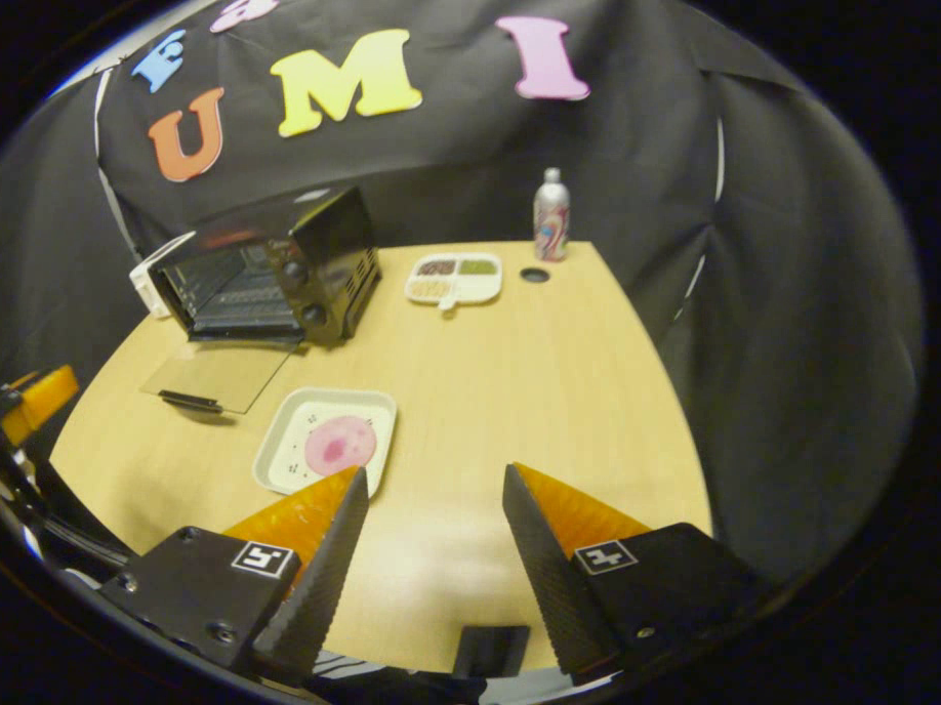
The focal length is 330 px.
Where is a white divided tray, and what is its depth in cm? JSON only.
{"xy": [444, 283], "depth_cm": 54.0}
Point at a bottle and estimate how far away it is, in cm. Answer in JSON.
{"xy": [554, 196], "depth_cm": 49.3}
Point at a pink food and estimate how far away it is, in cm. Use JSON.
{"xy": [339, 445], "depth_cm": 33.2}
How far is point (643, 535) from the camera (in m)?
0.066
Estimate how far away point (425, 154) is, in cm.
63.2
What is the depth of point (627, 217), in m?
0.658
